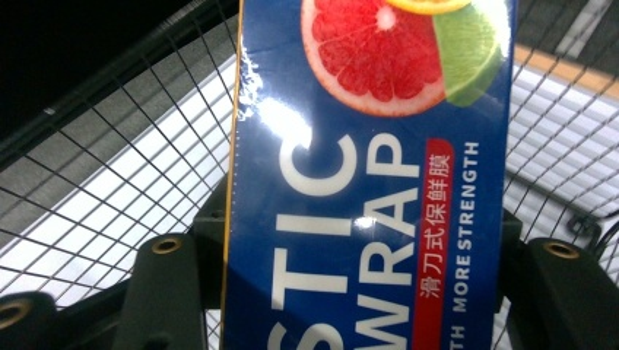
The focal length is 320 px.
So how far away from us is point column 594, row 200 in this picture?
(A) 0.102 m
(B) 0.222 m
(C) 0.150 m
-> (B) 0.222 m
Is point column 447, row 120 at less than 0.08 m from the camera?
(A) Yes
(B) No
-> (A) Yes
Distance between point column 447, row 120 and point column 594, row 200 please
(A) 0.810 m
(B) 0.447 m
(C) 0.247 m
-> (C) 0.247 m
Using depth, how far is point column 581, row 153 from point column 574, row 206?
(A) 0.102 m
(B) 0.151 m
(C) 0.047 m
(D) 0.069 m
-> (C) 0.047 m
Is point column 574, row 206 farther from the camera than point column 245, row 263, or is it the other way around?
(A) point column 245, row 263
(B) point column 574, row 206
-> (B) point column 574, row 206
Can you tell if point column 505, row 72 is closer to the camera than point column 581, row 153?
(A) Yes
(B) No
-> (A) Yes
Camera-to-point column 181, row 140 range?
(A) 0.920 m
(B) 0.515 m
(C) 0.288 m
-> (C) 0.288 m
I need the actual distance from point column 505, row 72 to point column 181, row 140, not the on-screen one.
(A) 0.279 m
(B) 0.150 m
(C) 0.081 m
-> (A) 0.279 m
